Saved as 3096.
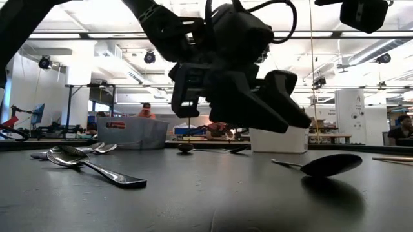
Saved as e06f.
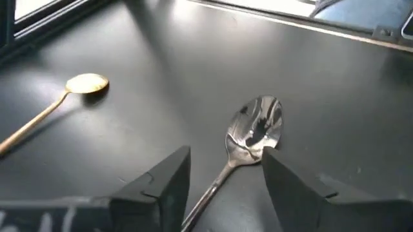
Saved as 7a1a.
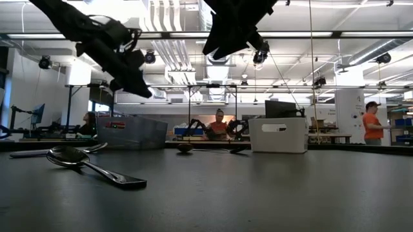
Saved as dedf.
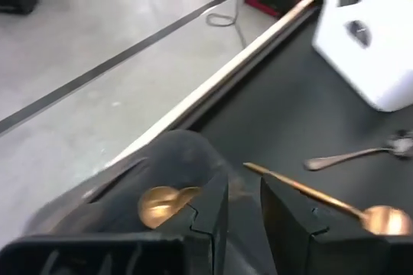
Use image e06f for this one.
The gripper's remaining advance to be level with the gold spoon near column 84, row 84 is 115 millimeters.
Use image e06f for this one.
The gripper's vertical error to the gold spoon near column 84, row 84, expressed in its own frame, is 15 millimeters up.
